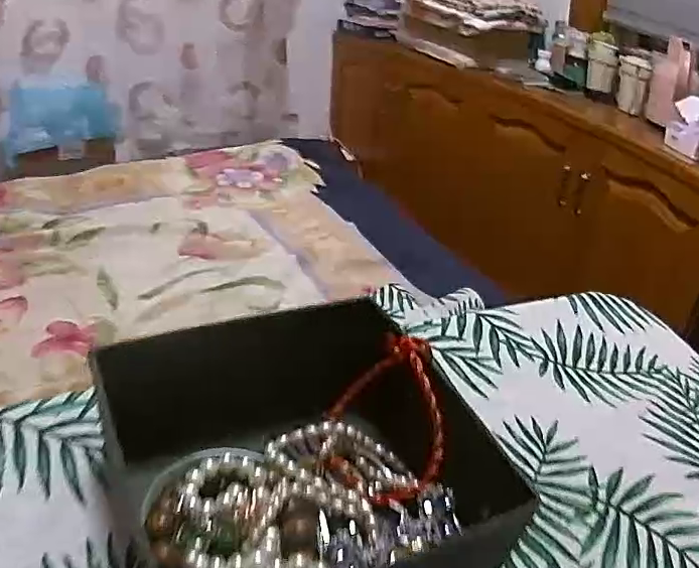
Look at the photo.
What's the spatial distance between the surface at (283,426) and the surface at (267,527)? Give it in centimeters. 7.5
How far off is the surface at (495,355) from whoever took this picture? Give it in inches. 14.2
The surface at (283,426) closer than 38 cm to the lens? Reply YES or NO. YES
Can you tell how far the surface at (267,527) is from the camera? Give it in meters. 0.208
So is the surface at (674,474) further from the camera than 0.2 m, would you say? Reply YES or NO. YES
